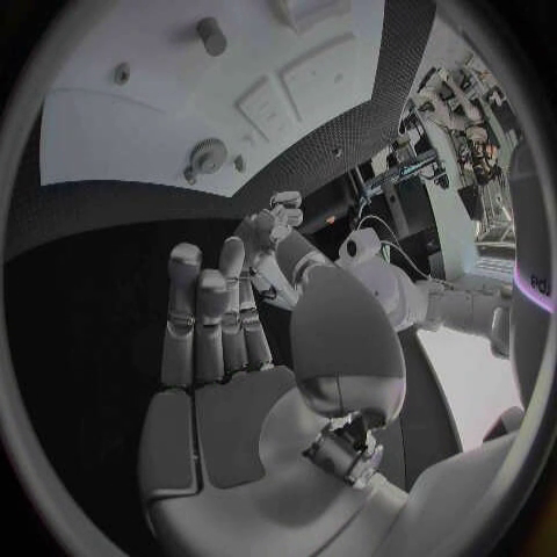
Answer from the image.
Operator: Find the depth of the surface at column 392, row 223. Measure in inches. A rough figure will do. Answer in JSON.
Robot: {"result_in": 34}
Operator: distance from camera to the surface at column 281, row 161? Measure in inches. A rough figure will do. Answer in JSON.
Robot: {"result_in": 14}
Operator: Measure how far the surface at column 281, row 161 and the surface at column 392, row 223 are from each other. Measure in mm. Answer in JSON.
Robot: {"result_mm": 945}
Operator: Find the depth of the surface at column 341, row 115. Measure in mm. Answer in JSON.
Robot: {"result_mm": 243}
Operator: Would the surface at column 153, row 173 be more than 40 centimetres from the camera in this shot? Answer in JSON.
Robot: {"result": false}
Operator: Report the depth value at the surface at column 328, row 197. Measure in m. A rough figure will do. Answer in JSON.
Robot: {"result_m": 1.25}
